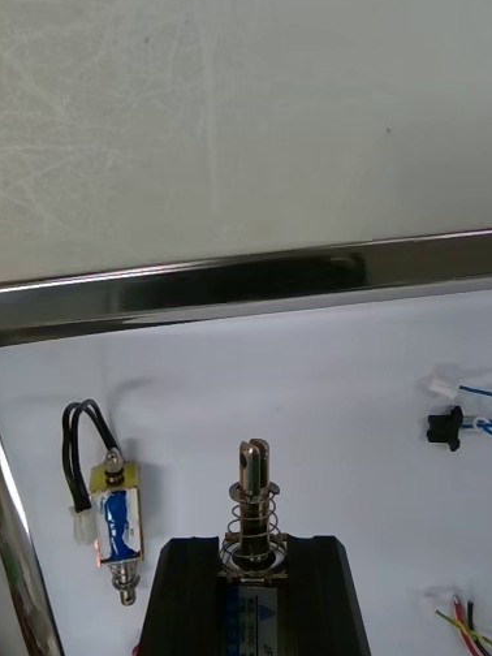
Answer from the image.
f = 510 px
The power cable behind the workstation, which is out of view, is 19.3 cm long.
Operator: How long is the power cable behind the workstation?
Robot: 19.3 cm
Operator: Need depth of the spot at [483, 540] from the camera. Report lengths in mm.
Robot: ~185 mm
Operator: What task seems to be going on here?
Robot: A gripper seems to be picking up or placing a small part with a spring around its shaft.
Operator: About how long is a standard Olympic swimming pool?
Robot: An Olympic swimming pool is 50 metres long.
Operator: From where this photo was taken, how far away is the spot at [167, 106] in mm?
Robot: ~142 mm
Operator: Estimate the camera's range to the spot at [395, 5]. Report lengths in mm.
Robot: ~135 mm
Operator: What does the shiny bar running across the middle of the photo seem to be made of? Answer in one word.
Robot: Metal
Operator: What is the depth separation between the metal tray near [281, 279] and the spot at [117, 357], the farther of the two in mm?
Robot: ~37 mm
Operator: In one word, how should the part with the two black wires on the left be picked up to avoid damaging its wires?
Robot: Gently
